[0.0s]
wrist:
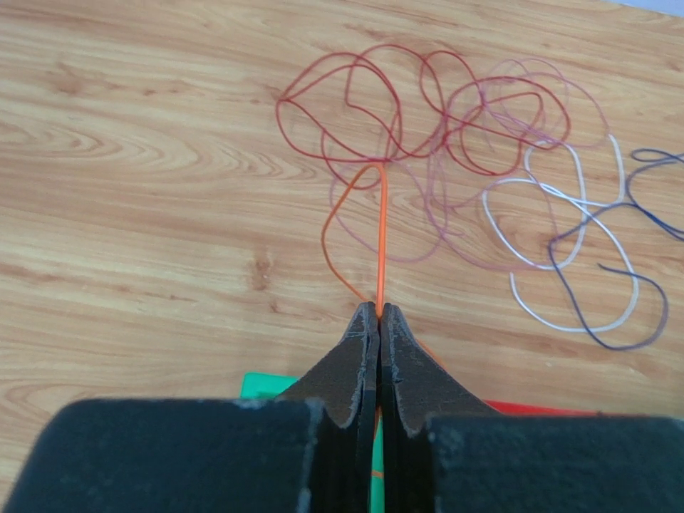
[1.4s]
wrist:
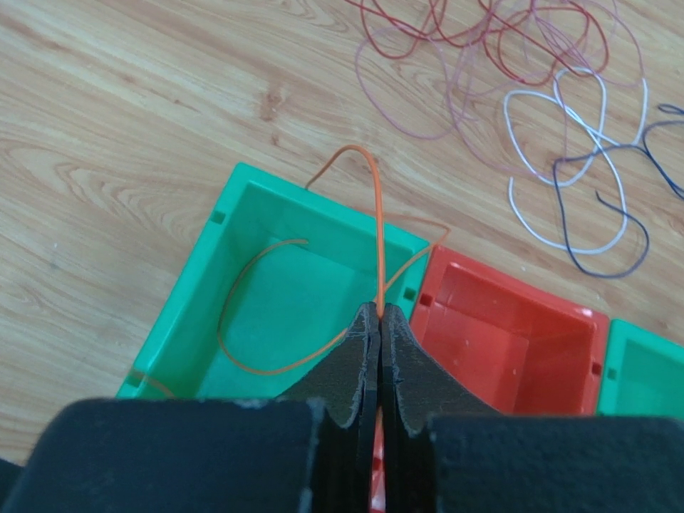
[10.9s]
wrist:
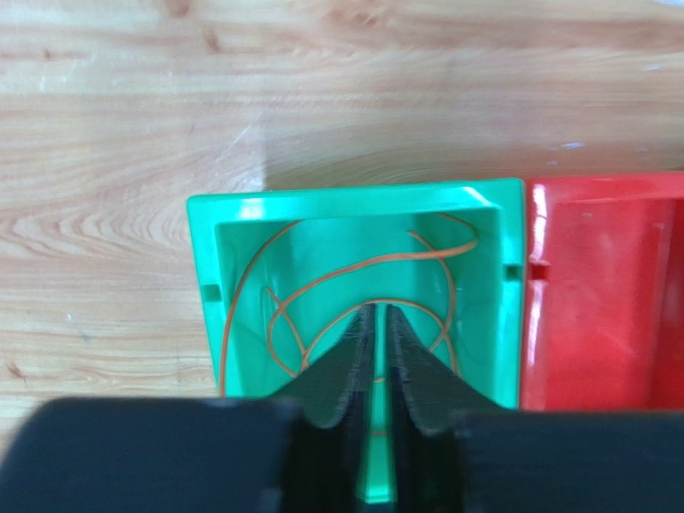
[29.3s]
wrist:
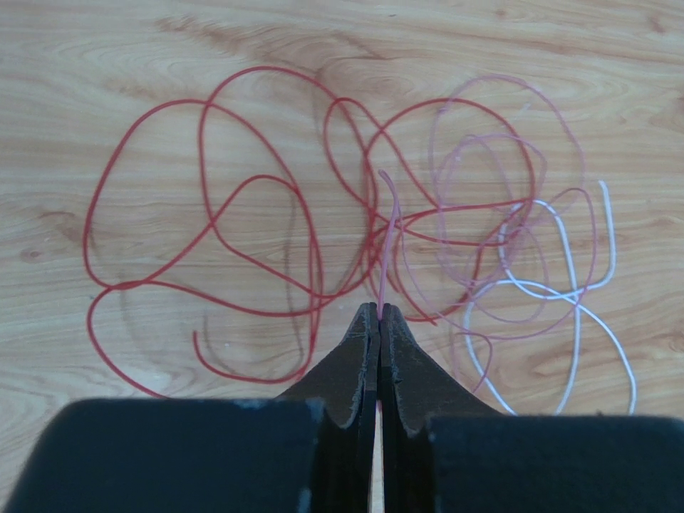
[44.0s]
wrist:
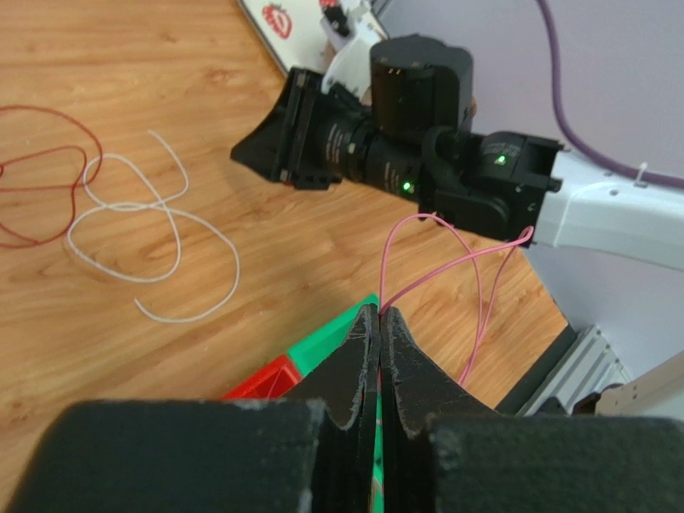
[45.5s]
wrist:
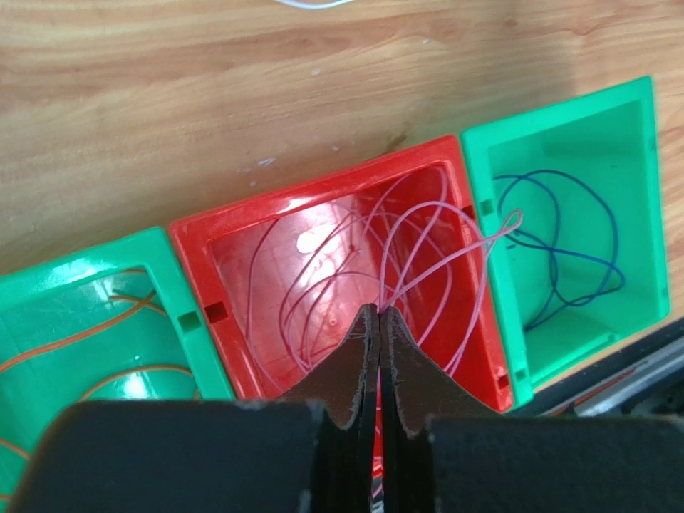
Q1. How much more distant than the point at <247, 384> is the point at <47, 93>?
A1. Depth difference is 1.3 inches.

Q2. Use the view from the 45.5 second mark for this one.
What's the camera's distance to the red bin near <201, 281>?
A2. 6.6 inches or so.

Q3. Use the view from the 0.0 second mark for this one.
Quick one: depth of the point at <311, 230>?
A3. Estimated at 15.4 inches.

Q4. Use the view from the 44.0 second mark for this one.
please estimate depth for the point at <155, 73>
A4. 22.0 inches, roughly.

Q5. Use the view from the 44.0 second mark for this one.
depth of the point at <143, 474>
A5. The camera is 1.2 inches from the point at <143, 474>.

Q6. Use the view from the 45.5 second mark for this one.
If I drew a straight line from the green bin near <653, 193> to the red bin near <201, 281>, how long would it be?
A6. Somewhere around 9.2 inches.

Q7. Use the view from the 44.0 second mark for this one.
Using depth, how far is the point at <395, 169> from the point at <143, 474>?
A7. That's roughly 13.2 inches.

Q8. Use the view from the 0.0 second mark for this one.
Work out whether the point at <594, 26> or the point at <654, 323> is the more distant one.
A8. That's the point at <594, 26>.

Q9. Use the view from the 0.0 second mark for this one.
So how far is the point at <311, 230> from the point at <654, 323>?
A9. I'd say 11.7 inches.

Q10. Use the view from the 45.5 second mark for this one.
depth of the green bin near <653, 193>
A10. About 9.3 inches from the camera.

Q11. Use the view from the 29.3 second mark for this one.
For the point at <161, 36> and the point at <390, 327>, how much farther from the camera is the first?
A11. Approximately 5.5 inches.

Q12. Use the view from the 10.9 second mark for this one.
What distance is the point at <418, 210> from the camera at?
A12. Maybe 6.4 inches.

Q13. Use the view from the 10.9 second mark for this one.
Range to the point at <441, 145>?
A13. Looks like 9.2 inches.

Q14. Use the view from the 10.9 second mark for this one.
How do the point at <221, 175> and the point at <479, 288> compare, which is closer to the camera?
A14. It looks like the point at <479, 288> is nearer.

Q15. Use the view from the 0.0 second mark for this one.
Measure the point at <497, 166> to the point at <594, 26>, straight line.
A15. Best guess: 9.7 inches.

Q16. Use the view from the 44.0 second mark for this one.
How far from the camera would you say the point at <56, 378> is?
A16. That's 15.3 inches.

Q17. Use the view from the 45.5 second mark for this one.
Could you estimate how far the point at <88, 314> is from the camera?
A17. 9.1 inches or so.

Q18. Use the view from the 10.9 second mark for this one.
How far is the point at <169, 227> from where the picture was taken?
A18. The point at <169, 227> sits about 9.8 inches away.

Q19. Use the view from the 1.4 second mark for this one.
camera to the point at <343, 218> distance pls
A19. Close to 10.4 inches.

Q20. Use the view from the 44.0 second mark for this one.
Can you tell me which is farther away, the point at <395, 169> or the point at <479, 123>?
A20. The more distant is the point at <479, 123>.

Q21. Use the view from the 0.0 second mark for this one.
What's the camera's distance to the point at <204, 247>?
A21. Close to 15.0 inches.

